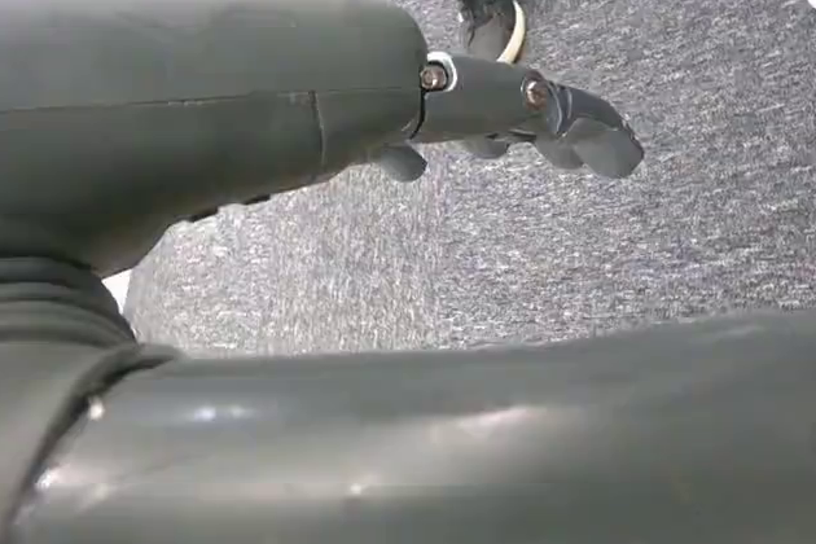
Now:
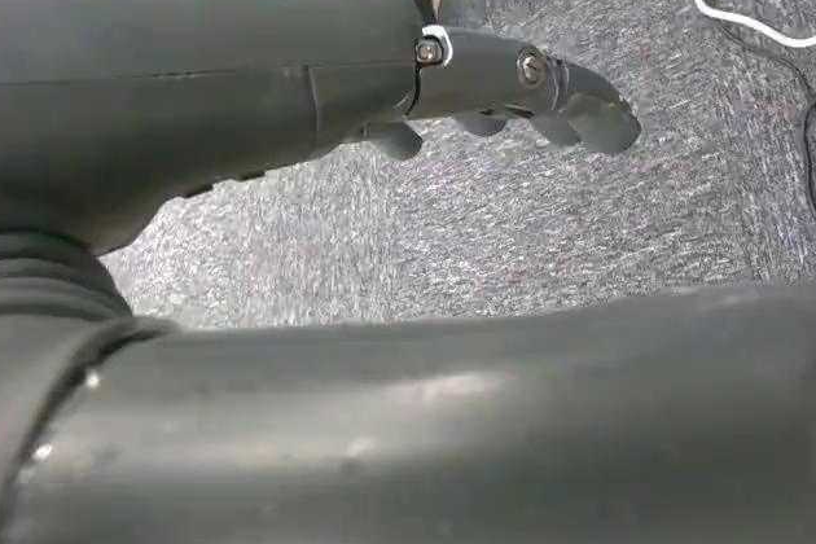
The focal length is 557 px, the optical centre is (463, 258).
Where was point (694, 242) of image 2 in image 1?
[772, 262]
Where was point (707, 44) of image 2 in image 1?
[813, 44]
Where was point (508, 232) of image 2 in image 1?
[565, 225]
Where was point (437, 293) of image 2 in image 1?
[482, 279]
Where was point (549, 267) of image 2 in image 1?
[606, 268]
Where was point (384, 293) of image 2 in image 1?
[426, 274]
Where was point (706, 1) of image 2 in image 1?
out of view
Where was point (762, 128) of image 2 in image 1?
out of view
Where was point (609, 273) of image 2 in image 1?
[671, 283]
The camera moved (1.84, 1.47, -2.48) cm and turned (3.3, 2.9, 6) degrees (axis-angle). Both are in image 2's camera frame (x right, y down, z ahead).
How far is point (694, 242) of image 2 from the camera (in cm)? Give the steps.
In image 1: (772, 262)
Lens distortion: small
Without the rotation = (772, 262) rotated by (-3.3, -2.9, -6) degrees = (737, 263)
Disparity in x = 737 - 694 = 43 px
Pixels from centre = 737 - 463 = 274 px
Depth = (focal length * move right - pixels from centre * move ahead) / disparity = (557 * 1.84 - 274 * (-2.48)) / 43 = (1024.88 - (-679.52)) / 43 = 1704.4 / 43 = 39.6 cm
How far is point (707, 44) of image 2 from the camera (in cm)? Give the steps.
In image 1: (813, 44)
Lens distortion: small
Without the rotation = (813, 44) rotated by (-3.3, -2.9, -6) degrees = (747, 54)
Disparity in x = 747 - 707 = 40 px
Pixels from centre = 747 - 463 = 284 px
Depth = (focal length * move right - pixels from centre * move ahead) / disparity = (557 * 1.84 - 284 * (-2.48)) / 40 = (1024.88 - (-704.32)) / 40 = 1729.2 / 40 = 43.2 cm
